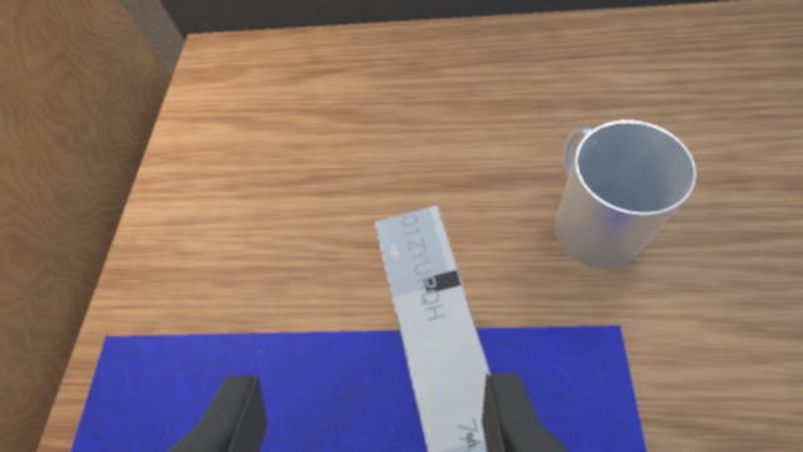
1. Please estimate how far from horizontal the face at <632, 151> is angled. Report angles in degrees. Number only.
89
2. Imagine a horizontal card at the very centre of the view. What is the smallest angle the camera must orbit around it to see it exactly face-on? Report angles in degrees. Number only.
29
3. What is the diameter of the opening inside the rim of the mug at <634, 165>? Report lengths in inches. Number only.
4
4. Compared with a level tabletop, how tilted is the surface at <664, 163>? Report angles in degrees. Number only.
89
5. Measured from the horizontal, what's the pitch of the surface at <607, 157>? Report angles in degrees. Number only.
89
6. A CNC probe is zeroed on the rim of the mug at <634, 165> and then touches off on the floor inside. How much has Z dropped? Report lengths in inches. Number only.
5
